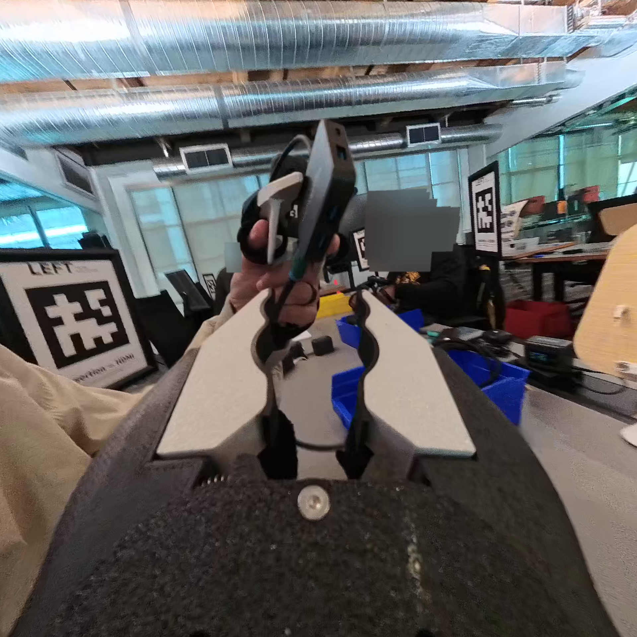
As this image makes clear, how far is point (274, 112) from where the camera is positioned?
3029 mm

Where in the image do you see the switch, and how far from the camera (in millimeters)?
[330, 173], 118 millimeters

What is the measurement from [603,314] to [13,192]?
5.674m

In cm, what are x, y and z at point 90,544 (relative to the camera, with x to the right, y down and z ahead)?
(-4.1, 4.0, 4.8)

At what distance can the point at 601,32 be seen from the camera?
295.6 cm

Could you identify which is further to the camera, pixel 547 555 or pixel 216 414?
pixel 216 414

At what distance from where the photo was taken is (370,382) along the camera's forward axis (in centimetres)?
8.0

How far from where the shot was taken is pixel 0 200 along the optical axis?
3.924 meters

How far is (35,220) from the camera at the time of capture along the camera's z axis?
419.5cm

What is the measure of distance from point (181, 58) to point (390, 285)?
8.486 ft

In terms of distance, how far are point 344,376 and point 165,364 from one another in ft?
3.079

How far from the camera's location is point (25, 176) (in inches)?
109.85

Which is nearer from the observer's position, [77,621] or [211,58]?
[77,621]

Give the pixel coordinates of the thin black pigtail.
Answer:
(278, 310)

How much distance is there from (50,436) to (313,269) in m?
0.340

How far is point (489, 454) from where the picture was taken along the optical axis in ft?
0.200

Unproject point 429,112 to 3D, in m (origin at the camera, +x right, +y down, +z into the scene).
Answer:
(1.964, -3.632, 4.715)

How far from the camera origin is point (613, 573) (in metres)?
0.259

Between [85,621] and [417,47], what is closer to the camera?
[85,621]
